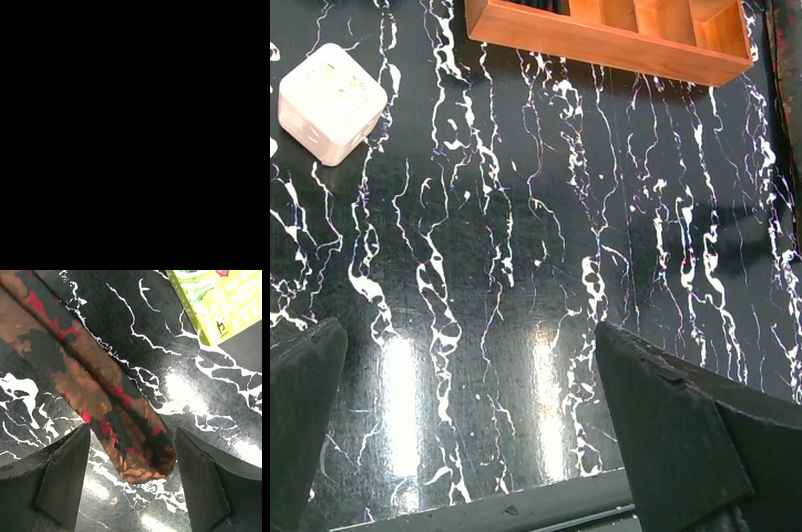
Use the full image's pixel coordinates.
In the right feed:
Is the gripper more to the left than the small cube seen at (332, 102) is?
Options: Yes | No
No
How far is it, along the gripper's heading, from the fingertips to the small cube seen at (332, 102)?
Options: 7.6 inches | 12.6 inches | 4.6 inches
7.6 inches
